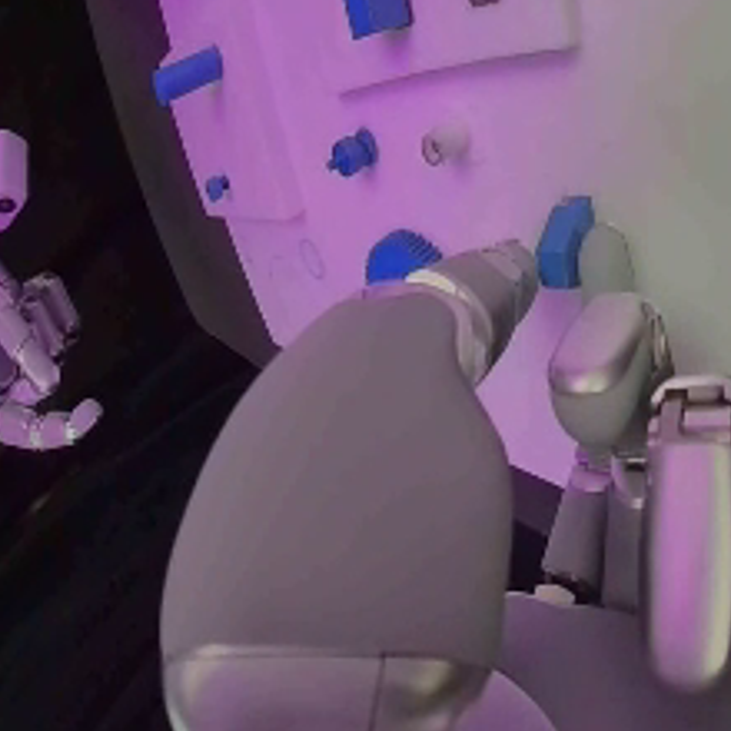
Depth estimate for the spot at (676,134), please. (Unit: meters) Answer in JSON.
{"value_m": 0.097}

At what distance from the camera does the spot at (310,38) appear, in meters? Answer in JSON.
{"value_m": 0.186}

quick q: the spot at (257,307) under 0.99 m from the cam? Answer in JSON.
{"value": true}

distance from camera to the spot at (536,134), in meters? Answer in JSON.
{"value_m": 0.133}

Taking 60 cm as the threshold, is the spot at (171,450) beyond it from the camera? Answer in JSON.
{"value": true}

